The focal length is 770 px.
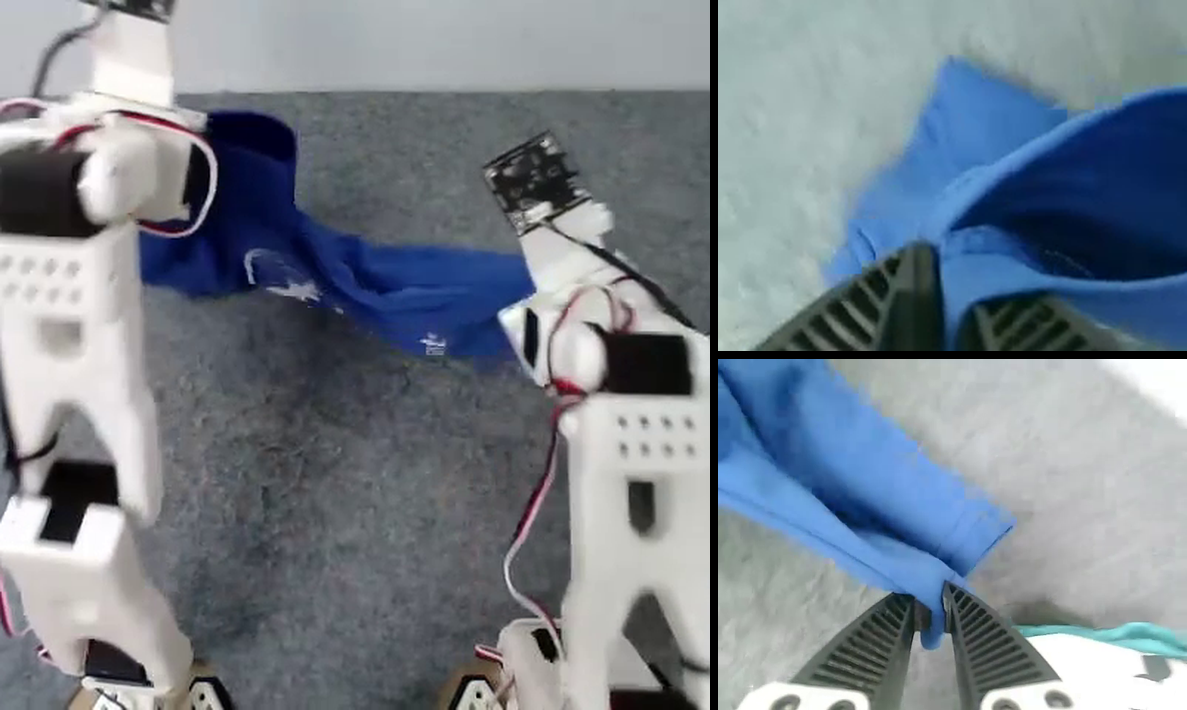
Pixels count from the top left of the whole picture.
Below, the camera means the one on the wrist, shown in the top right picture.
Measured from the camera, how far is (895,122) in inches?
15.39

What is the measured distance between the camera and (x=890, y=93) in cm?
39.7

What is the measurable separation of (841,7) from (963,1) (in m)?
0.067

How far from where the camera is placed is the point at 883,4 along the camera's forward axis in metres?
0.415

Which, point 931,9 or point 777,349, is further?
point 931,9

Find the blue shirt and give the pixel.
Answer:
(1156, 191)

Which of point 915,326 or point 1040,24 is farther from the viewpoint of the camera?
point 1040,24

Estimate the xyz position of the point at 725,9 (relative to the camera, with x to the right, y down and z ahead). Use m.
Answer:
(-0.126, -0.093, 0.434)

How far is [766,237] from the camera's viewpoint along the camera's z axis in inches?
15.13

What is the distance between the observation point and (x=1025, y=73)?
385 mm

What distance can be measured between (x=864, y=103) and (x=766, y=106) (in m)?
0.053

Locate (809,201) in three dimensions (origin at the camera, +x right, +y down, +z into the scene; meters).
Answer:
(-0.070, 0.013, 0.386)

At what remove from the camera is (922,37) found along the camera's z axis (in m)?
0.404

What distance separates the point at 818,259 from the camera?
375 millimetres

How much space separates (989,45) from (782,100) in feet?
0.369

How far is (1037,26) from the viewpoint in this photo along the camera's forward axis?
392mm

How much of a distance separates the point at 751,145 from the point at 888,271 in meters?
0.295
